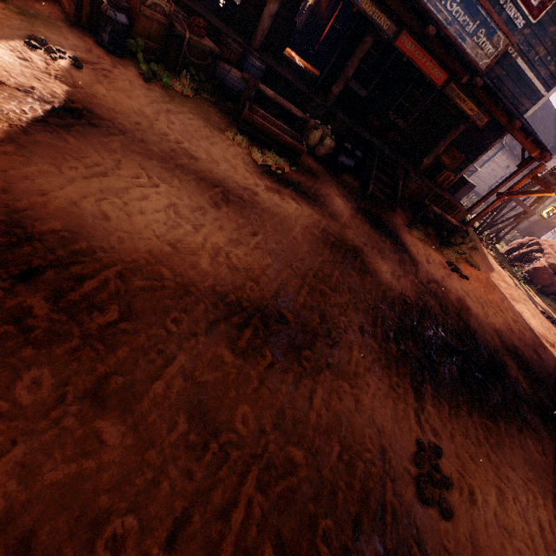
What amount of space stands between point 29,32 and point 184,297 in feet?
15.8

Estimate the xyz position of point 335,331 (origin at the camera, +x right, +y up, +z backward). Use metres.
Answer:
(0.73, -0.68, -3.53)

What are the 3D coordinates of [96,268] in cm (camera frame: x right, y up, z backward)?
(-152, 8, -234)

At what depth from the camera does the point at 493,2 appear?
804 centimetres

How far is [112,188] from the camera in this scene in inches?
119

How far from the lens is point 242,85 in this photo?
6582 millimetres

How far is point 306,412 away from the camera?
2.57 metres

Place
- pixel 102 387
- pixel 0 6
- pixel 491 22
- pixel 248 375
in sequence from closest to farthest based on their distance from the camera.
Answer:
pixel 102 387 → pixel 248 375 → pixel 0 6 → pixel 491 22

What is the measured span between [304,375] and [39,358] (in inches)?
83.7

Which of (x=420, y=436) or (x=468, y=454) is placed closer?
(x=420, y=436)

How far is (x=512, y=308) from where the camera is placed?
366 inches

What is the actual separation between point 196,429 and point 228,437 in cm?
25

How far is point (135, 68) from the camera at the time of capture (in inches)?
204

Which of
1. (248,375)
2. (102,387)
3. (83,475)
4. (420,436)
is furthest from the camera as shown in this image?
(420,436)

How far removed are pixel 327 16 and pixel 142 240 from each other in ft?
57.1

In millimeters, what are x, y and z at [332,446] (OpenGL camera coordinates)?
(485, -1509, -2482)

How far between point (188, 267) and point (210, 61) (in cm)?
558

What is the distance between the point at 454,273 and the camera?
8.19m

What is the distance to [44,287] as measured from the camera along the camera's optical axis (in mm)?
2039

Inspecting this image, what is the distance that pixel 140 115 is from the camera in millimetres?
4262

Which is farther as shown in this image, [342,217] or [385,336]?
[342,217]

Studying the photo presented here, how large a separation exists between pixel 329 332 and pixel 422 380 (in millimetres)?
1643

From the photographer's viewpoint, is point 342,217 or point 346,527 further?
point 342,217
